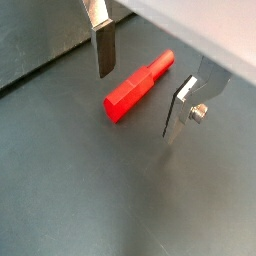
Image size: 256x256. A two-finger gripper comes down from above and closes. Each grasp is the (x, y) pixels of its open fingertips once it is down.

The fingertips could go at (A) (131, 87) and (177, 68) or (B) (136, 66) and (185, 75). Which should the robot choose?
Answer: B

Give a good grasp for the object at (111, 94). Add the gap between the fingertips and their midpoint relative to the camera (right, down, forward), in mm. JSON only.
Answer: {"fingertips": [[127, 77], [156, 106]], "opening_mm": 47, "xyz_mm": [18, -32, 175]}

